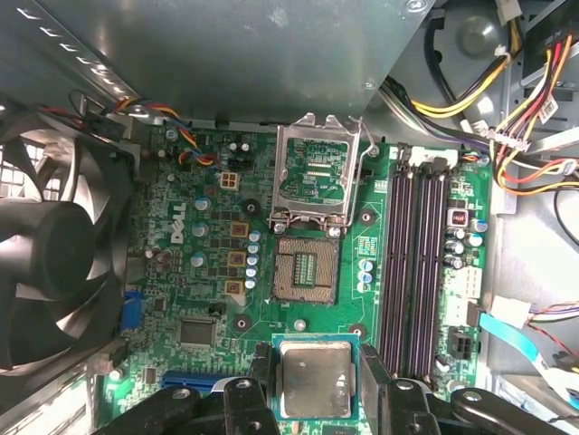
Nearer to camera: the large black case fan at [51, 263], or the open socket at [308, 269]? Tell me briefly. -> The large black case fan is closer.
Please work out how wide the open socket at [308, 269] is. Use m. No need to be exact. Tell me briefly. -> My estimate is 0.04 meters.
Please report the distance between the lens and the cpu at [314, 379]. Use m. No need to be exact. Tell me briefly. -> I'd say 0.15 meters.
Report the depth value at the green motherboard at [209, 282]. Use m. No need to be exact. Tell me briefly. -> Somewhere near 0.23 meters.
